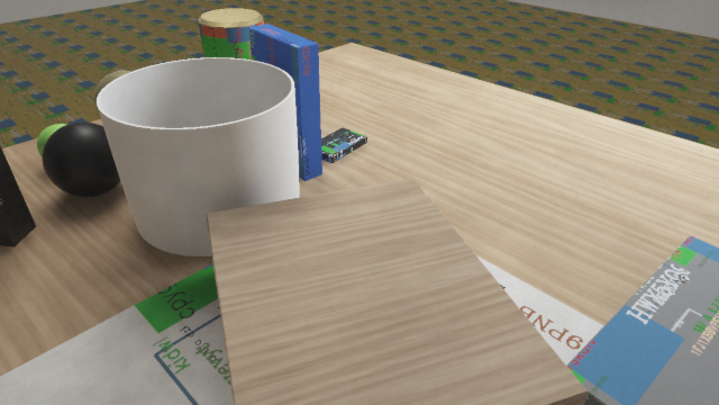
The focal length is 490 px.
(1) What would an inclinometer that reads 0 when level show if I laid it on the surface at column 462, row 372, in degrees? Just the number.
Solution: 0
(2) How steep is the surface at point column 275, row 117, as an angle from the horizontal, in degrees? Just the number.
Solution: 90
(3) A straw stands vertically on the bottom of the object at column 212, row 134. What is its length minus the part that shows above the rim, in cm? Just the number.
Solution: 10.4
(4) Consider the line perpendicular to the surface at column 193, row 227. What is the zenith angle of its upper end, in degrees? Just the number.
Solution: 88
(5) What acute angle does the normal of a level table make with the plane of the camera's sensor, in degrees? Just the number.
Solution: 34
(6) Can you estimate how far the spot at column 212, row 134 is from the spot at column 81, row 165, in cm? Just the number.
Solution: 16.0
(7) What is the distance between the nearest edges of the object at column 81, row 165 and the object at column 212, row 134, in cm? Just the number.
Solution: 1.8
